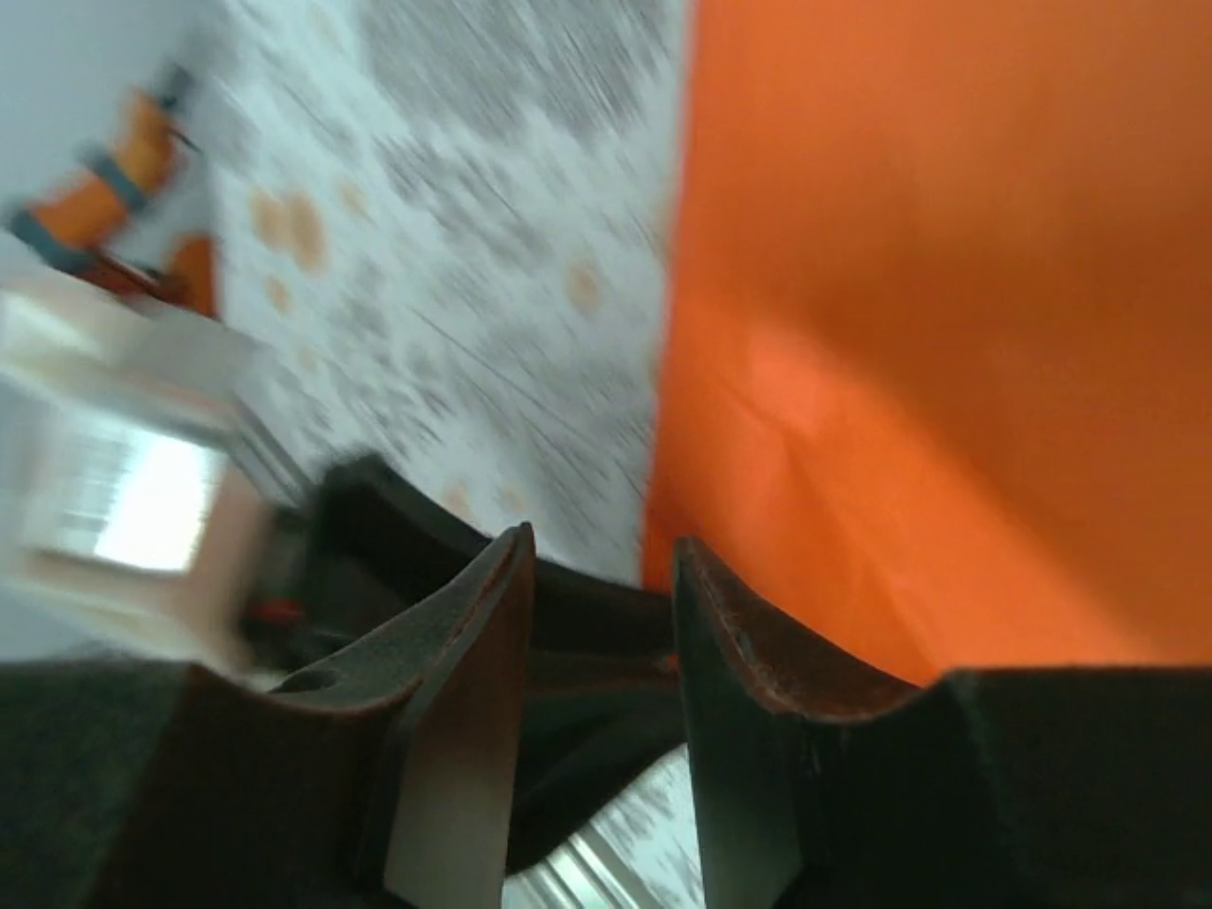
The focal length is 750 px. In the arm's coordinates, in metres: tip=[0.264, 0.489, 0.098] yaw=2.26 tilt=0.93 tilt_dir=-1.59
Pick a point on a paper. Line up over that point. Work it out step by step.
Paper: pixel (947, 285)
Going straight down, the gripper lands at: (791, 466)
Error right in the image ≈ 0.034 m
Error up in the image ≈ 0.049 m
Image right, in the arm's axes = (cos(yaw), sin(yaw)) = (cos(2.26), sin(2.26)) = (-0.636, 0.772)
Image up, in the arm's axes = (-sin(yaw), cos(yaw)) = (-0.772, -0.636)
Move = error right * image right + error up * image up = 0.034 * (-0.636, 0.772) + 0.049 * (-0.772, -0.636) = (-0.059, -0.005) m
Target = tip + move = (0.264, 0.489) + (-0.059, -0.005) = (0.205, 0.484) m
Length of the move = sqrt((-0.059)^2 + (-0.005)^2) = 0.059 m
Already lined up (within 0.02 m)? 0.059 >= 0.02, so no
